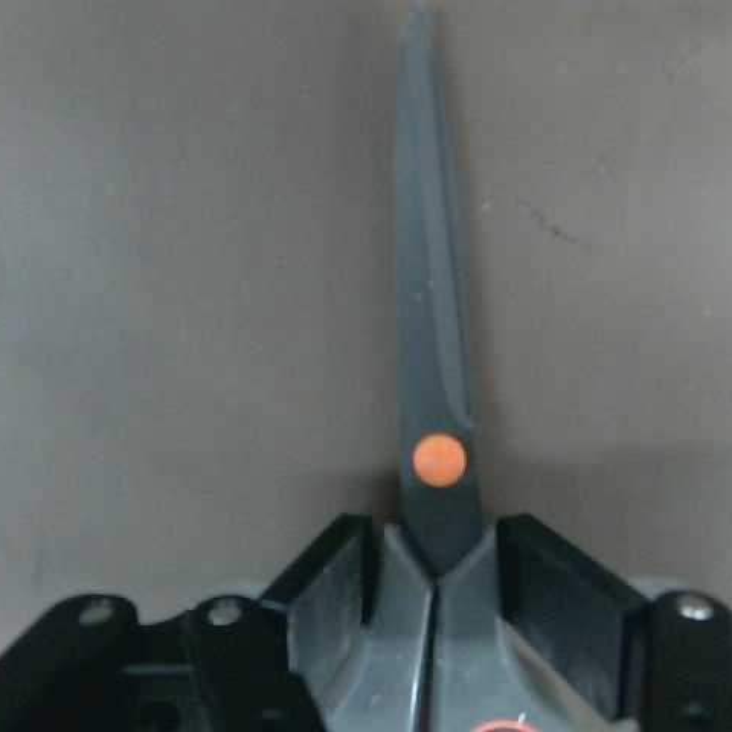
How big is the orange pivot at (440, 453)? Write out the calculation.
Physical size ≈ 1.0 cm
Endpoints: (440, 433), (440, 487)
Apparent size = 487 − 433 = 54 px
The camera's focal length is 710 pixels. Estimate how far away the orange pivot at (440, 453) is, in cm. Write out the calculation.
Depth = focal length × physical size ÷ apparent size = 710 × 1.0 ÷ 54 = 13.1 cm
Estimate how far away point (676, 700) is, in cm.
8.1
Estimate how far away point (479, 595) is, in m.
0.132
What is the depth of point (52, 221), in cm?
13.6
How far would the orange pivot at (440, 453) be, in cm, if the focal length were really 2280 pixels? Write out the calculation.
Depth = focal length × physical size ÷ apparent size = 2280 × 1.0 ÷ 54 = 42.2 cm
